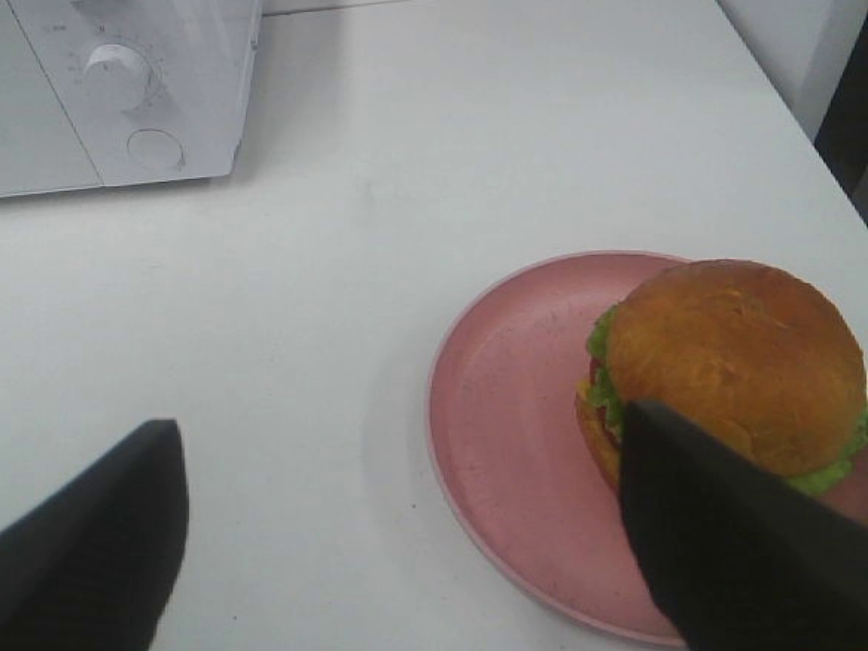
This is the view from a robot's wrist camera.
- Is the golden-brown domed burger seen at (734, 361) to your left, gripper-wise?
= no
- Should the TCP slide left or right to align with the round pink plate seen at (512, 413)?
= right
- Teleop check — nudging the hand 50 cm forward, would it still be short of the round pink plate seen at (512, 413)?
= no
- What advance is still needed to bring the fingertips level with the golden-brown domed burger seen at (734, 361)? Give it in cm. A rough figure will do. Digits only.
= 16
